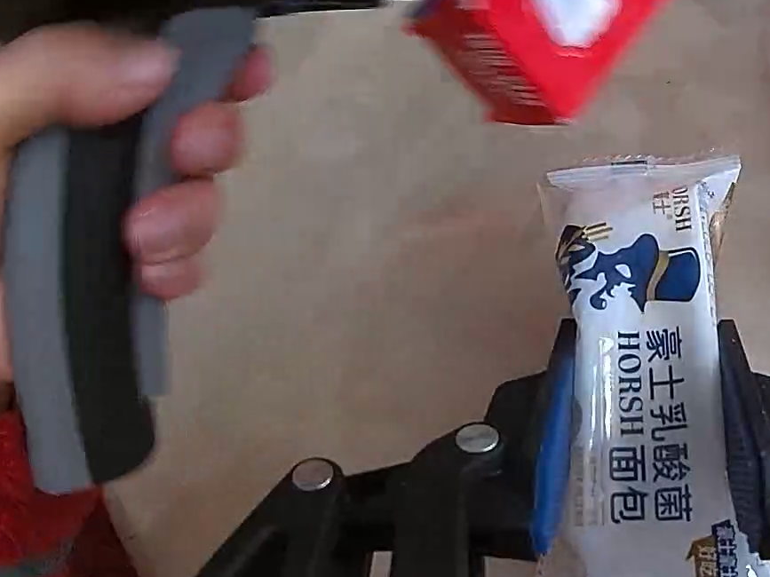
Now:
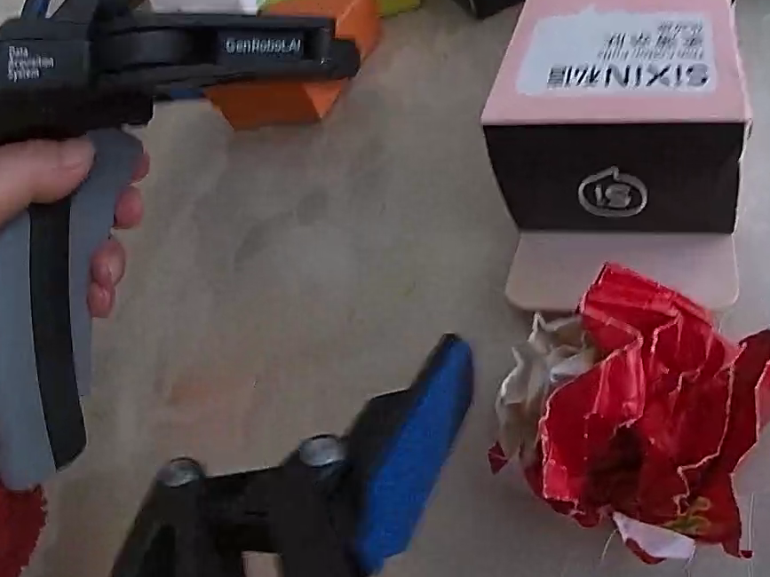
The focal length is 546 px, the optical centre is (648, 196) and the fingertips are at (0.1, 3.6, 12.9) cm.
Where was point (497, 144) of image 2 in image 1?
out of view
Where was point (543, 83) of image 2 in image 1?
out of view
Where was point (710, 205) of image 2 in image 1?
out of view
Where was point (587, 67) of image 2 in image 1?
out of view
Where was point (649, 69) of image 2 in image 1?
out of view
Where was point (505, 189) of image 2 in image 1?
out of view
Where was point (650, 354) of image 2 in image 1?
out of view
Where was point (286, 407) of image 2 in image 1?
[577, 216]
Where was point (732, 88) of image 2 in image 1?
out of view
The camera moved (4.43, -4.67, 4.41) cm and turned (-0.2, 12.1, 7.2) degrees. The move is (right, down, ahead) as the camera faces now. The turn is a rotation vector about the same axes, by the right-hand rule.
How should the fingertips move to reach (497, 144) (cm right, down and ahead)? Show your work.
Match in image 1: out of view, so can't triangulate
Estimated depth ~ 12.4 cm
Right of the camera = (x - centre x) * depth / focal length = (497 - 648) * 12.4 / 546 = -3.4 cm
Down from the camera = (y - centre y) * depth / focal length = (144 - 196) * 12.4 / 546 = -1.2 cm
From the fingertips = (right, down, depth) - fingertips = (-3.4, -1.2, 12.4) - (0.1, 3.6, 12.9) = (-3.5, -4.8, -0.5) cm
Is that point where the fingertips would close? no
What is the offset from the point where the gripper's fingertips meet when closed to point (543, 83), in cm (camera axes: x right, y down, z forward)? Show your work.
Match in image 1: out of view, so can't triangulate
Estimated depth ~ 12.8 cm
Right of the camera = (x - centre x) * depth / focal length = (543 - 648) * 12.8 / 546 = -2.5 cm
Down from the camera = (y - centre y) * depth / focal length = (83 - 196) * 12.8 / 546 = -2.6 cm
From the fingertips = (right, down, depth) - fingertips = (-2.5, -2.6, 12.8) - (0.1, 3.6, 12.9) = (-2.6, -6.2, -0.1) cm
Is that point where the fingertips would close? no
